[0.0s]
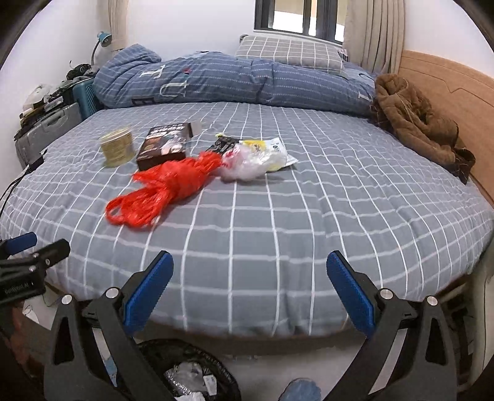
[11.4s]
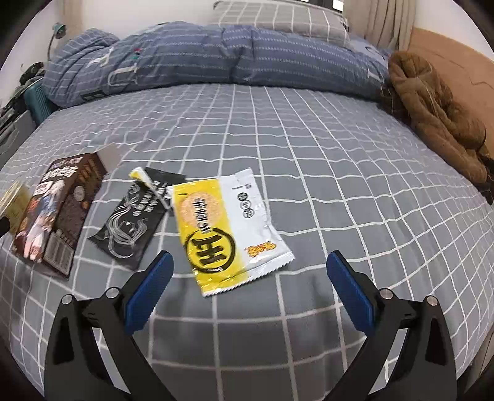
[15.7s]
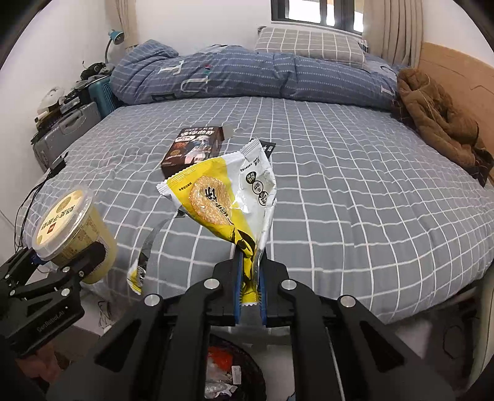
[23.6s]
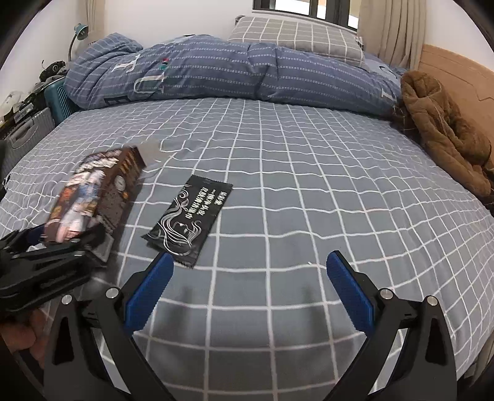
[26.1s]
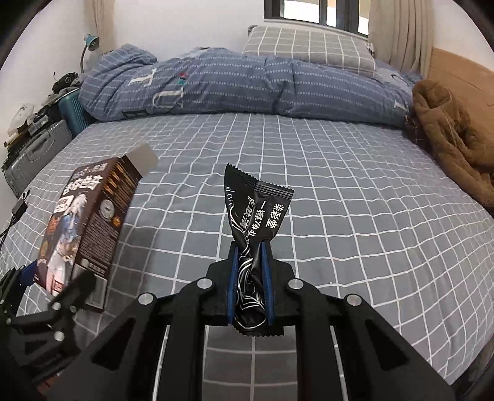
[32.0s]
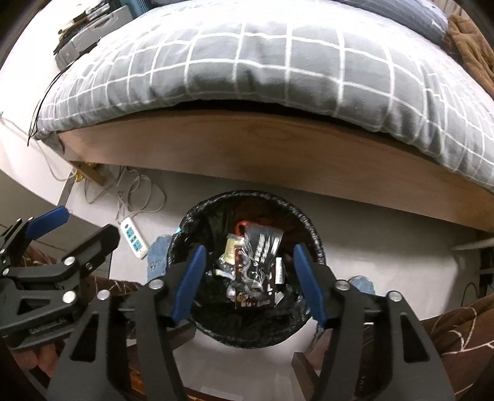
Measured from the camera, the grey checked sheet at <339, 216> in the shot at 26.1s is 0.281 m away.
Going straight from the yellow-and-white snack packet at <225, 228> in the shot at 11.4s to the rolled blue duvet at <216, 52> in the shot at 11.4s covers 0.569 m.
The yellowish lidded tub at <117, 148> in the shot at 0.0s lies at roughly 0.302 m from the camera.
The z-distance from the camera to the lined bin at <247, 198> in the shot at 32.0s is 0.361 m.
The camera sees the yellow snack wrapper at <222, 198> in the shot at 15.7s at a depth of 0.124 m.
